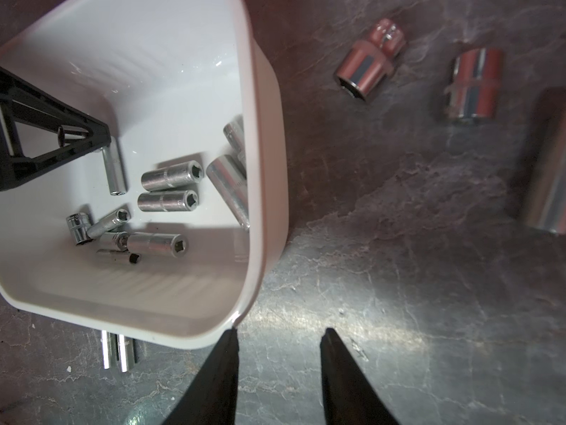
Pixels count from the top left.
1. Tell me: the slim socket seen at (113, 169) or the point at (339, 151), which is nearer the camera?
The point at (339, 151), by the look of it.
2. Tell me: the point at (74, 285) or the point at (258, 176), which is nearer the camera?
The point at (258, 176), by the look of it.
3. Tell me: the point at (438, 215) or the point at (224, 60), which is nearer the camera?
The point at (438, 215), by the look of it.
